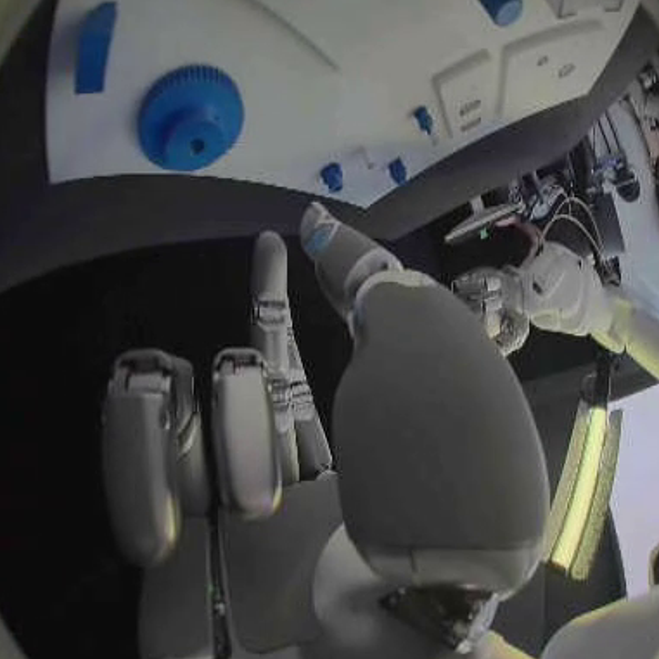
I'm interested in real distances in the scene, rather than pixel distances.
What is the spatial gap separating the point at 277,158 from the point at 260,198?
0.230 ft

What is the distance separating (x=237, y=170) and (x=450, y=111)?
0.207 metres

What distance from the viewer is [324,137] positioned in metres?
0.183

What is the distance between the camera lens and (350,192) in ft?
1.010

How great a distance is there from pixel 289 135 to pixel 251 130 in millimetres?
34

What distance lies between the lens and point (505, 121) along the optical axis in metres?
0.210

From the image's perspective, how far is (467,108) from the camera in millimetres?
173

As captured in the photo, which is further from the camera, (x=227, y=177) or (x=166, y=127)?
(x=227, y=177)

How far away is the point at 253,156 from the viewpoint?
171 mm

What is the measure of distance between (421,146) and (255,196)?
0.670ft

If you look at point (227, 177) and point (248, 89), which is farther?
point (227, 177)

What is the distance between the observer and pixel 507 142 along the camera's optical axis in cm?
27.5

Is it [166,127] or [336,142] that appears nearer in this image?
[166,127]

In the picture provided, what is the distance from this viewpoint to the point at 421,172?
0.315m

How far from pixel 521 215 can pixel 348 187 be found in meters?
1.518

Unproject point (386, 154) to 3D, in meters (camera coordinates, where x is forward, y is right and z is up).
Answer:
(0.243, 0.066, 0.165)

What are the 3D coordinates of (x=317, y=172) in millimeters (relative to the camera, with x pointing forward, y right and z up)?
(231, -13, 135)

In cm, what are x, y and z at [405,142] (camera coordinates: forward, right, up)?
(22.9, 8.6, 17.2)

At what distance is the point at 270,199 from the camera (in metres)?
0.263

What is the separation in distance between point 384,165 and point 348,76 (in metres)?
0.151

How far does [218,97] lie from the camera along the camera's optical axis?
95mm
